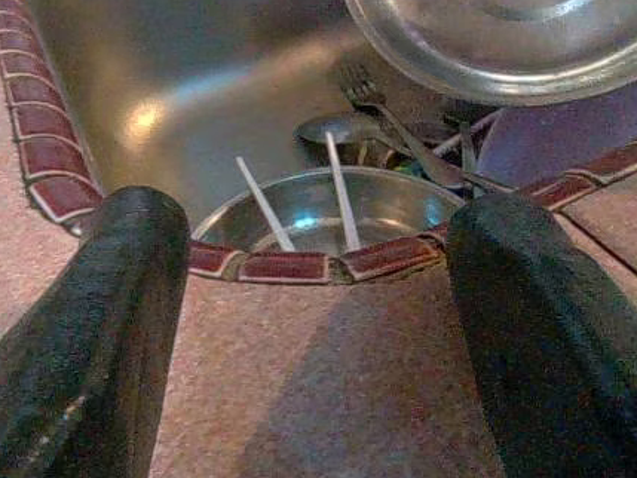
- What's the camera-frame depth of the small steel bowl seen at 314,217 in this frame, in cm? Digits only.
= 31.9
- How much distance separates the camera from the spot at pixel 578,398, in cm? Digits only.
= 6.7
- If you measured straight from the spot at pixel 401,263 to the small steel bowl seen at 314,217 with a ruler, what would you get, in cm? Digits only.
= 19.8
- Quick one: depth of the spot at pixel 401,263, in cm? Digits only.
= 12.3
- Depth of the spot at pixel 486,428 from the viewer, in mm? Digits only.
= 98
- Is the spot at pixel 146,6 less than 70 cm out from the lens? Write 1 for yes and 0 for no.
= 1
